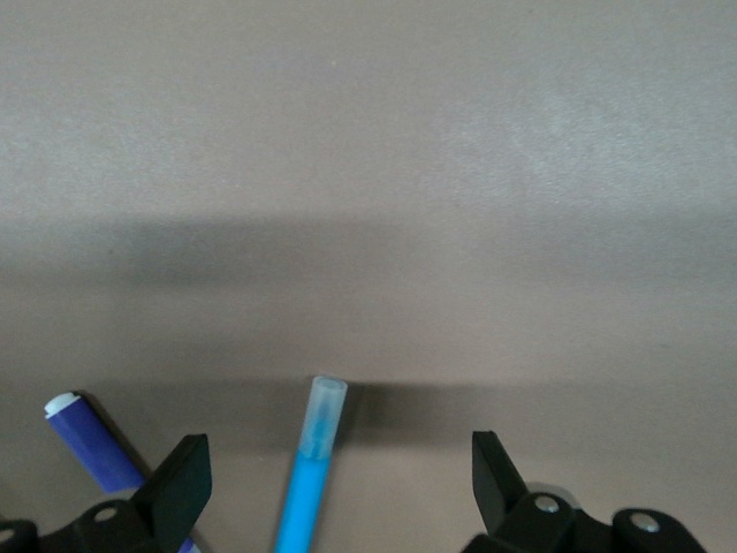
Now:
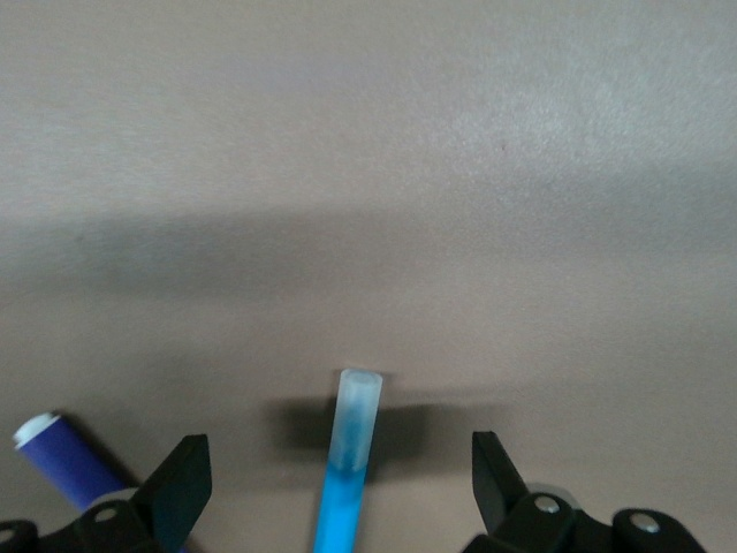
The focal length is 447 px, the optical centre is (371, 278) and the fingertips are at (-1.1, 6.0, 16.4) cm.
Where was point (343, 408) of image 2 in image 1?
[312, 408]
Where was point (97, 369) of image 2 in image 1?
[114, 358]
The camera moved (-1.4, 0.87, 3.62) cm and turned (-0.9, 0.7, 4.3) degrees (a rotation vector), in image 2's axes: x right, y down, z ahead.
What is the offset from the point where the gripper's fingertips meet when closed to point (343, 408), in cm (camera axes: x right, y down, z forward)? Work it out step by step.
In image 1: (312, 408)
Lens distortion: small
Without the rotation = (312, 408) rotated by (0.9, -0.7, -4.3) degrees = (316, 405)
Parallax in x = 316 - 343 = -27 px
Pixels from centre = 316 - 371 = -55 px
Depth = (focal length * move right - pixels from centre * move ahead) / parallax = (447 * (-1.4) - (-55) * 3.62) / (-27) = (-625.8 - (-199.1)) / (-27) = -426.7 / (-27) = 15.8 cm
Right of the camera = (x - centre x) * depth / focal length = (343 - 371) * 15.8 / 447 = -1.0 cm
Down from the camera = (y - centre y) * depth / focal length = (408 - 278) * 15.8 / 447 = 4.6 cm
From the fingertips = (right, down, depth) - fingertips = (-1.0, 4.6, 15.8) - (-1.1, 6.0, 16.4) = (0.1, -1.4, -0.6) cm
Is that point where the fingertips would close? maybe
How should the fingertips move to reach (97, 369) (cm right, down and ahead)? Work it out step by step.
In image 1: (114, 358)
Lens distortion: small
Without the rotation = (114, 358) rotated by (0.9, -0.7, -4.3) degrees = (114, 371)
Parallax in x = 114 - 97 = 17 px
Pixels from centre = 114 - 371 = -257 px
Depth = (focal length * move right - pixels from centre * move ahead) / parallax = (447 * (-1.4) - (-257) * 3.62) / 17 = (-625.8 - (-930.34)) / 17 = 304.54 / 17 = 17.9 cm
Right of the camera = (x - centre x) * depth / focal length = (97 - 371) * 17.9 / 447 = -11.0 cm
Down from the camera = (y - centre y) * depth / focal length = (369 - 278) * 17.9 / 447 = 3.6 cm
From the fingertips = (right, down, depth) - fingertips = (-11.0, 3.6, 17.9) - (-1.1, 6.0, 16.4) = (-9.9, -2.4, 1.5) cm
Is that point where the fingertips would close? no
